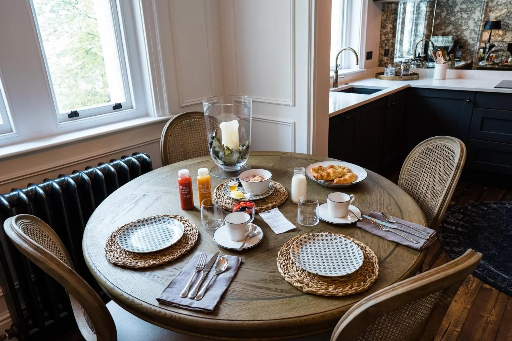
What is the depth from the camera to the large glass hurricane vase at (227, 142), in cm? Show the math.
Edge pixels: (227, 95), (227, 178)
Real size parallel to the image plane: about 37.4 cm
Size in the image = 178 - 95 = 83 px
Focal length: about 350 px
Distance = focal length * real size / size in the image = 350 * 37.4 / 83 = 157.7 cm
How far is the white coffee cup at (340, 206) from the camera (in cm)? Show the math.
Edge pixels: (326, 199), (354, 199)
Real size parallel to the image plane: about 9.6 cm
Size in the image = 354 - 326 = 28 px
Distance = focal length * real size / size in the image = 350 * 9.6 / 28 = 120.0 cm
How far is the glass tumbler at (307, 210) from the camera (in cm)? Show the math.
Edge pixels: (307, 195), (307, 226)
Real size parallel to the image plane: about 10.6 cm
Size in the image = 226 - 195 = 31 px
Distance = focal length * real size / size in the image = 350 * 10.6 / 31 = 119.7 cm
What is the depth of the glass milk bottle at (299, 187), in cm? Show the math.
Edge pixels: (297, 166), (297, 203)
Real size parallel to the image plane: about 14.0 cm
Size in the image = 203 - 166 = 37 px
Distance = focal length * real size / size in the image = 350 * 14.0 / 37 = 132.4 cm
